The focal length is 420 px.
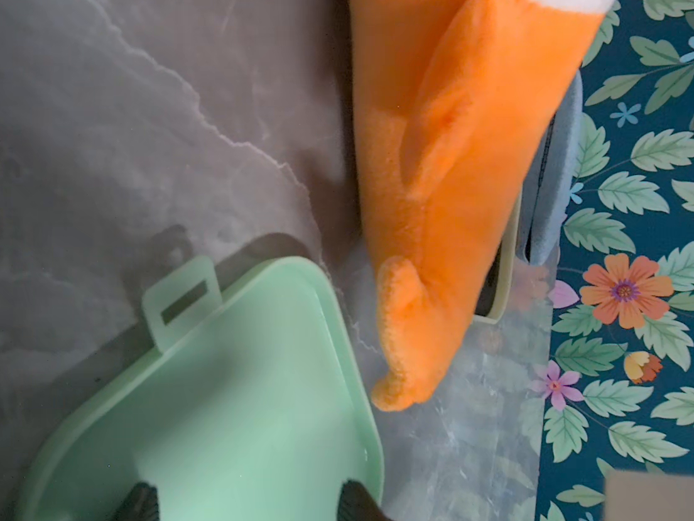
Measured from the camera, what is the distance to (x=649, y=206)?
610 mm

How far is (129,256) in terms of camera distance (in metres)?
0.08

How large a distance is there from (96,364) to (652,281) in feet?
2.22

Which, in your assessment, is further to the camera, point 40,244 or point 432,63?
point 432,63

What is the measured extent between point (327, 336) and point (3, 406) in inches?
3.91

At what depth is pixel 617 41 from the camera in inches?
24.17

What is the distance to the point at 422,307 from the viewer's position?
133mm

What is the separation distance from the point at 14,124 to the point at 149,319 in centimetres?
4.4

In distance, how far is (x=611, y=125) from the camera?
0.62 metres

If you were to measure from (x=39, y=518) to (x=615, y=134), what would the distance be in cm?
70.1

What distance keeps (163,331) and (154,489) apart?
0.104 ft

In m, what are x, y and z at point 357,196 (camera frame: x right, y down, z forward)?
(0.002, -0.021, 0.156)

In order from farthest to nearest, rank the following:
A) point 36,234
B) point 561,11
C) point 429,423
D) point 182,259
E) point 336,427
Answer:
point 429,423, point 336,427, point 561,11, point 182,259, point 36,234

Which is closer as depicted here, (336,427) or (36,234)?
(36,234)

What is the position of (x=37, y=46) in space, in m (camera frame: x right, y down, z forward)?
(-0.053, -0.035, 0.063)

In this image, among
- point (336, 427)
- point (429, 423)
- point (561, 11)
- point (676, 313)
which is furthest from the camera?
point (676, 313)

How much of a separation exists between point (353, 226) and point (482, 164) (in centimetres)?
4.6

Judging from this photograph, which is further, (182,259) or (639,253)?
(639,253)

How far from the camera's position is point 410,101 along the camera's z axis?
125 mm

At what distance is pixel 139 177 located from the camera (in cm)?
8.1

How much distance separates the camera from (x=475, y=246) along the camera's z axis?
135 millimetres

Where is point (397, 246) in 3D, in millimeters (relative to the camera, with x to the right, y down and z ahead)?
(14, -4, 134)

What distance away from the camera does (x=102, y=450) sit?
7.8 cm
